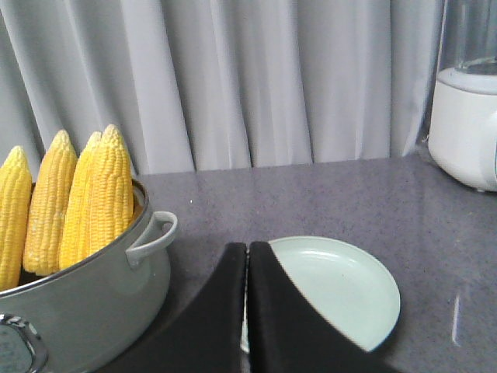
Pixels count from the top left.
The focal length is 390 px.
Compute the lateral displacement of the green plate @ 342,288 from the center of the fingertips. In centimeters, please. Probably 11.0 cm to the right.
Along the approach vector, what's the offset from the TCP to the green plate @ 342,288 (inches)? Around 10.6 in to go.
